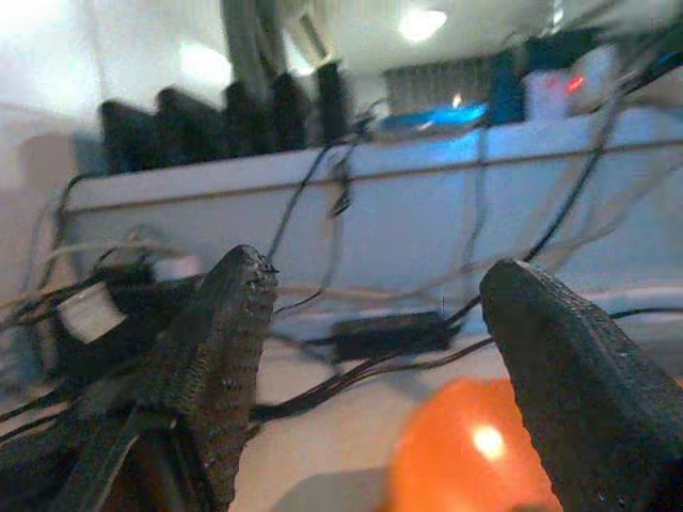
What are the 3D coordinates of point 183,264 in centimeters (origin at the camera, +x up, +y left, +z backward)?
(-0.2, 17.9, -47.4)

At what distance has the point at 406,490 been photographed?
0.17 meters

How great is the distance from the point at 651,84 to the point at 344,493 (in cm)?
49.2

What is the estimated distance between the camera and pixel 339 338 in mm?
473

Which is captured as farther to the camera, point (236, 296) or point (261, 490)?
point (261, 490)

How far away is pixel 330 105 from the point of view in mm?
525

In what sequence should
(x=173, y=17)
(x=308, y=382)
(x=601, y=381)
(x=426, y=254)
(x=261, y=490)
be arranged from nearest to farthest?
(x=601, y=381) < (x=261, y=490) < (x=308, y=382) < (x=426, y=254) < (x=173, y=17)

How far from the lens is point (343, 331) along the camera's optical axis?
0.48m

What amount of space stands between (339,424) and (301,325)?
7.63 inches

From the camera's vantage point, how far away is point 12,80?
1.677 feet

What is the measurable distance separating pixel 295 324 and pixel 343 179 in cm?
18.7

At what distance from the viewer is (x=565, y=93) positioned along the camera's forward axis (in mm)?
488

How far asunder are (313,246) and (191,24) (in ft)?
2.49

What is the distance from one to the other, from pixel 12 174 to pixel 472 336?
563 mm

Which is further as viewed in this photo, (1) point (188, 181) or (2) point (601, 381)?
(1) point (188, 181)

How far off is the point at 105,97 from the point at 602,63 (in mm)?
679

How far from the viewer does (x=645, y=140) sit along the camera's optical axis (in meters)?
0.43

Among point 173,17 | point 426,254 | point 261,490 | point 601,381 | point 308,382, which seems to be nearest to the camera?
point 601,381

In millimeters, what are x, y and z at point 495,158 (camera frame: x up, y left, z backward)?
(112, -162, -459)

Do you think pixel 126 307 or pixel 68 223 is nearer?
pixel 126 307

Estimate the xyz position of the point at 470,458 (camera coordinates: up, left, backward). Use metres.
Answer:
(-0.097, -0.062, -0.212)

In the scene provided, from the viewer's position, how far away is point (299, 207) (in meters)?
0.51

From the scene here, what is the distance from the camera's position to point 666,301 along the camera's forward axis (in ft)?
1.53
